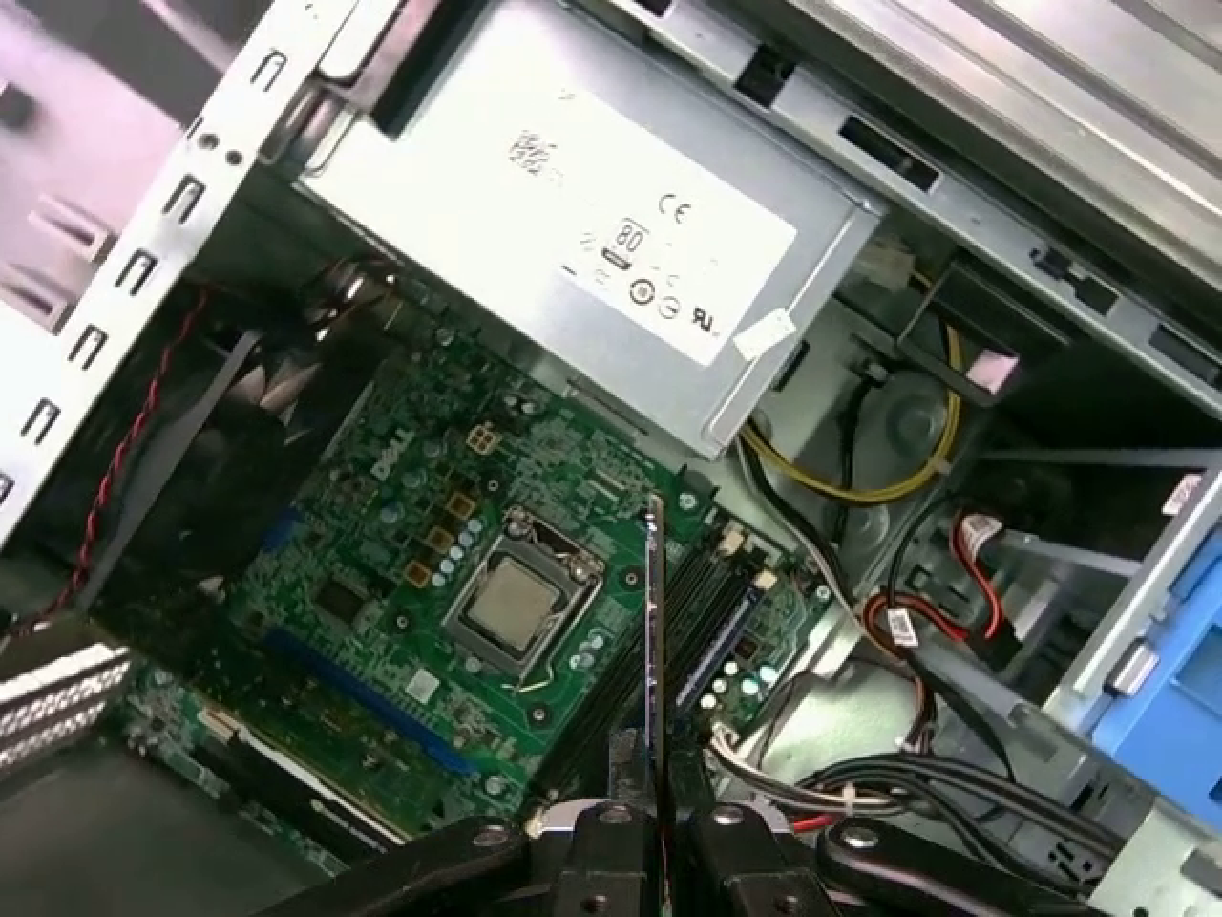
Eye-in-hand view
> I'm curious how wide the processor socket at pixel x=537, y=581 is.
Approximately 48 mm
